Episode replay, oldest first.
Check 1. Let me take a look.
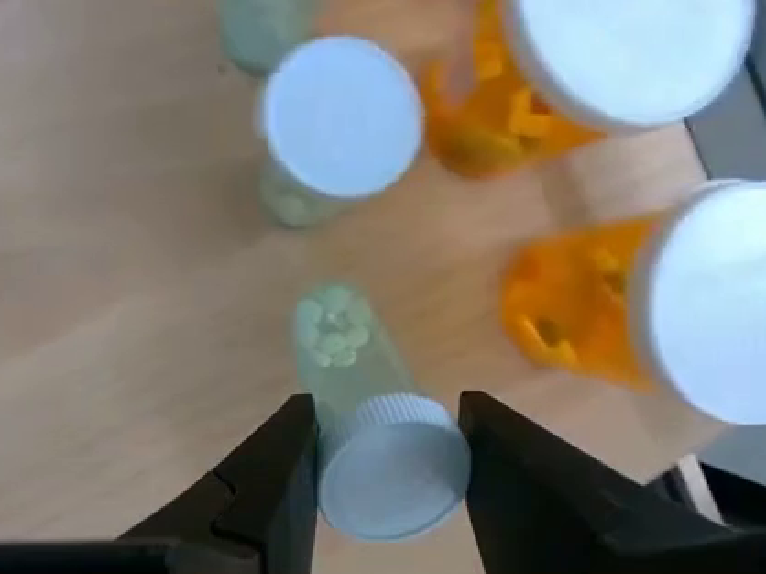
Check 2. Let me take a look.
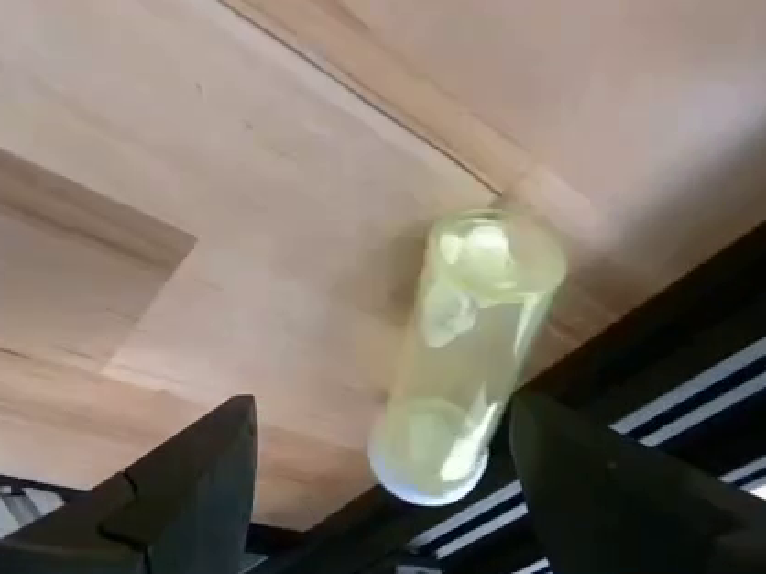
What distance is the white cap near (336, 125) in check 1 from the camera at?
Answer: 96 millimeters.
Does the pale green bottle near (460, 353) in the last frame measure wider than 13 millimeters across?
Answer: Yes
